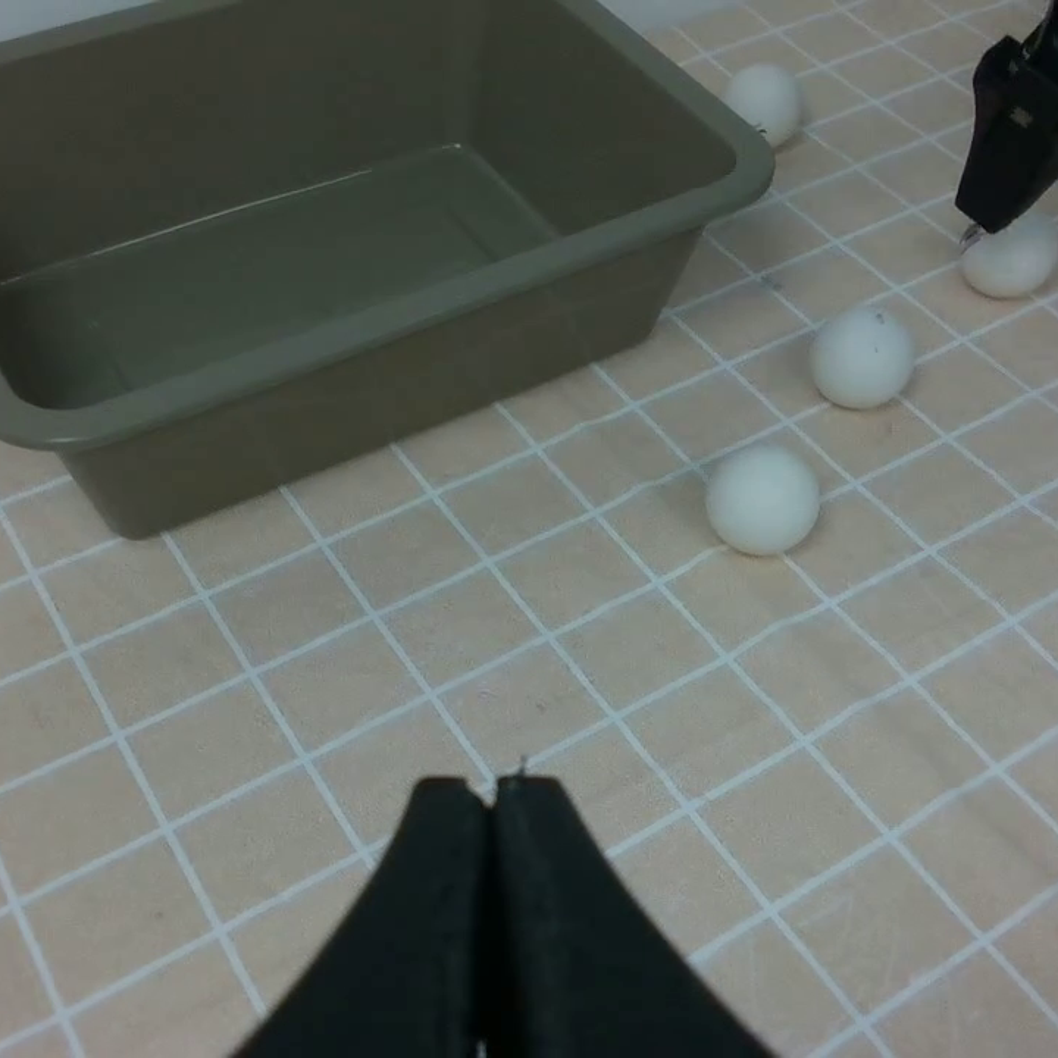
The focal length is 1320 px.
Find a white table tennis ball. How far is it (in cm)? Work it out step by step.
Position in the image: (764, 487)
Opposite edges: (706, 500), (819, 500)
Apparent size = 819 - 706 = 113 px
True size ≈ 4.0 cm
Distance from the camera = focal length × true size / apparent size = 1320 × 4.0 / 113 = 46.7 cm
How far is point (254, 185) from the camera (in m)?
0.620
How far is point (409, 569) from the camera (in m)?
0.491
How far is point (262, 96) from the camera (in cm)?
59.2
